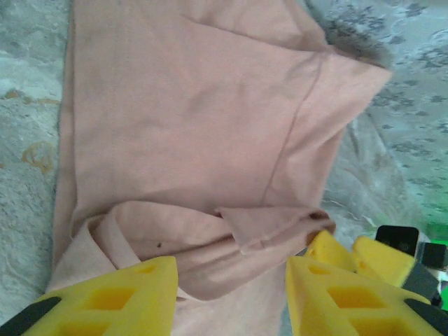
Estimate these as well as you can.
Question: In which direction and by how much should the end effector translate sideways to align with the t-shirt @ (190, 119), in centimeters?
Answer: From here, 2.9 centimeters left.

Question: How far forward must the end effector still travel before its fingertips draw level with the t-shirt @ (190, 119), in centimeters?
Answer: About 12.0 centimeters, forward only.

